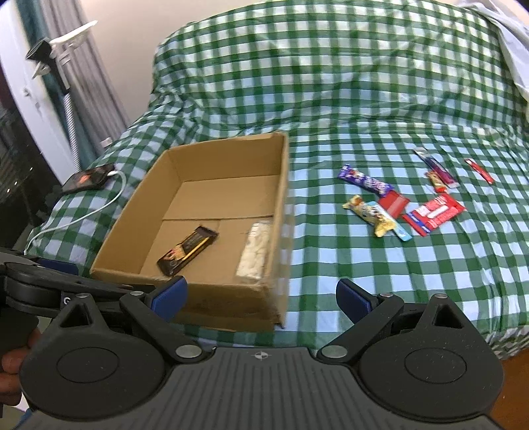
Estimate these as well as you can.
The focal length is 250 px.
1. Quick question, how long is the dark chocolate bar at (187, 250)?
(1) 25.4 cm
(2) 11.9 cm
2
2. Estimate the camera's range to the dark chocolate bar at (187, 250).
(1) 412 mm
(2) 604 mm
1
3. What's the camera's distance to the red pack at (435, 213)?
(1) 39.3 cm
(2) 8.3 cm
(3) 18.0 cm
1
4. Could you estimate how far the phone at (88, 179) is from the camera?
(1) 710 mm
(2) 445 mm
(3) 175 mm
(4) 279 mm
2
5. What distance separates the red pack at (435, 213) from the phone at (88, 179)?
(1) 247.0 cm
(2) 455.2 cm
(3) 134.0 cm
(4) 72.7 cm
4
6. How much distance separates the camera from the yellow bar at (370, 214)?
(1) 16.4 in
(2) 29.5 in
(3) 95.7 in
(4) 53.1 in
1
